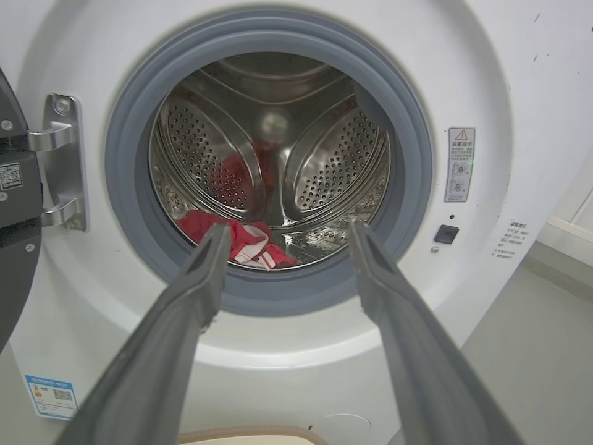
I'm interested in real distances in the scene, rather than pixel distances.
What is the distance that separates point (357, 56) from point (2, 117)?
0.943 ft

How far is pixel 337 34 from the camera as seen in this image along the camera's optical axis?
0.25 m

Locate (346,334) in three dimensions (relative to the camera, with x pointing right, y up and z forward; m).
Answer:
(0.070, -0.158, 0.435)

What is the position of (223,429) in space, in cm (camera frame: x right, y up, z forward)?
(-10.3, -29.5, 43.5)

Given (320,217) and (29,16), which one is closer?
(29,16)

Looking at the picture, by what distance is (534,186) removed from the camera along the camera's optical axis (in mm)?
312

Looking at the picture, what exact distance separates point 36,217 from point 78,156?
0.07 meters

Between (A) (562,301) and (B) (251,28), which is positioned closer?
(B) (251,28)

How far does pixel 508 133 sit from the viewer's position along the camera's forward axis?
11.27 inches

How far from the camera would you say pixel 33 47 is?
0.24 meters

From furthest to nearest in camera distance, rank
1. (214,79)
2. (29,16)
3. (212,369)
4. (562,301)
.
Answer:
(562,301), (214,79), (212,369), (29,16)

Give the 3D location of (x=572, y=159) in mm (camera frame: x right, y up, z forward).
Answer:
(279, 64, 298)

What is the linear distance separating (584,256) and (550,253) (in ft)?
0.70

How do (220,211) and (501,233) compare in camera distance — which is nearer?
(501,233)

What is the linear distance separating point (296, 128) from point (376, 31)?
1.395 feet

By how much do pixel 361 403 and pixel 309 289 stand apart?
232 millimetres

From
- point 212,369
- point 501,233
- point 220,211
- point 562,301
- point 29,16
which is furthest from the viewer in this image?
point 562,301

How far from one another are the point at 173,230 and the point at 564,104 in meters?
0.46

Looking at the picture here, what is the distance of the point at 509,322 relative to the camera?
3.392 feet

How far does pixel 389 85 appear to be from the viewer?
27.5 cm

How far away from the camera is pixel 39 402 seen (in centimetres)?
47.0

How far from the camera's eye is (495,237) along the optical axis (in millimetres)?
342

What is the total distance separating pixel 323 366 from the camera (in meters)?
0.44
